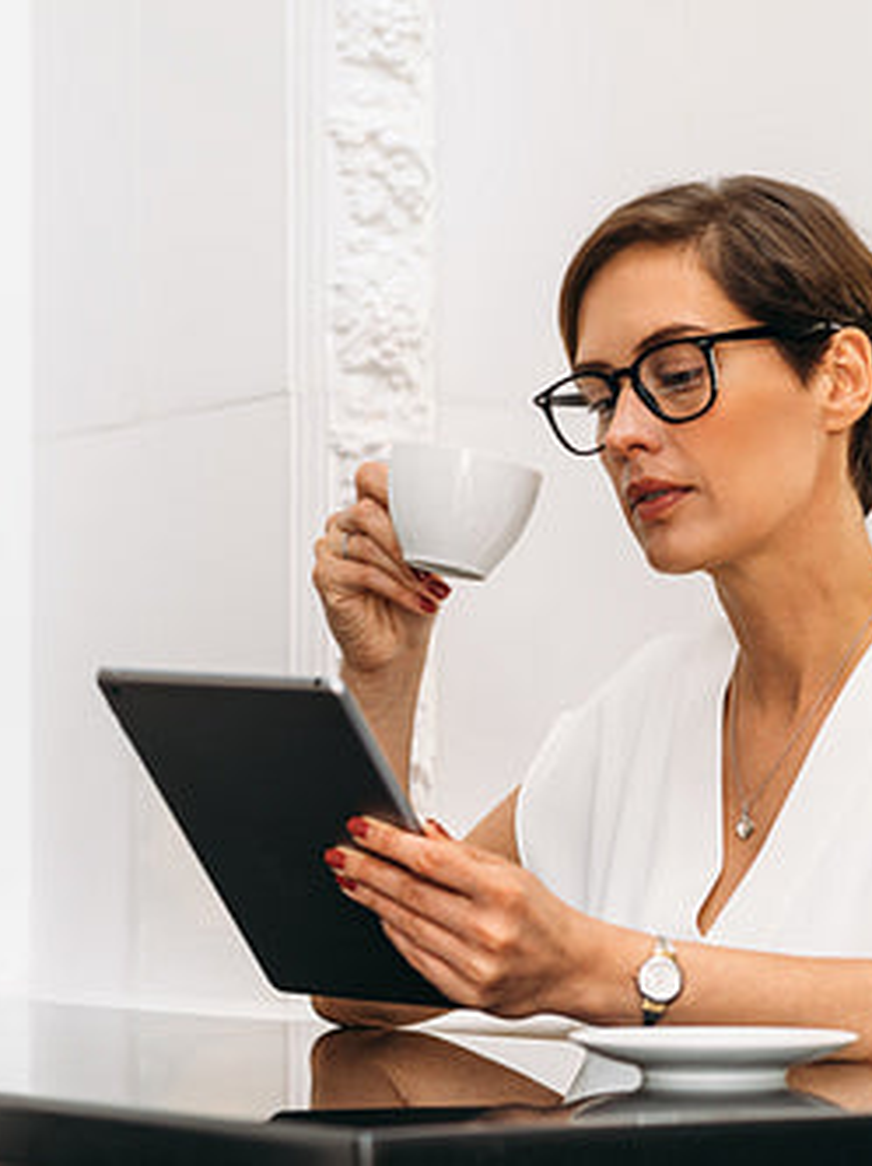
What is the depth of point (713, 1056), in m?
1.626
